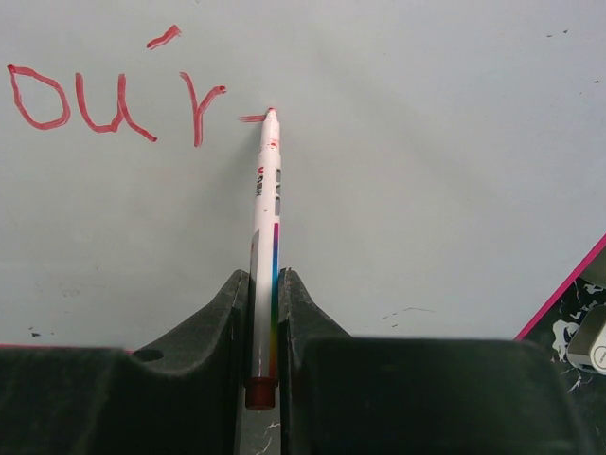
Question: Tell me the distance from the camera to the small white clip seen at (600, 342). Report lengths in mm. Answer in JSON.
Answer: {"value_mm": 390}

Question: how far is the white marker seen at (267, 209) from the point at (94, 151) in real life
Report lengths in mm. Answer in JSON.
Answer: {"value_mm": 101}

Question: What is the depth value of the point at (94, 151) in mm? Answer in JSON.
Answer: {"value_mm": 192}

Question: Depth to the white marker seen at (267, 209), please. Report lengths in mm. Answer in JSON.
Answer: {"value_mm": 150}

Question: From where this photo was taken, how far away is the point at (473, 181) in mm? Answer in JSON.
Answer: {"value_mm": 224}

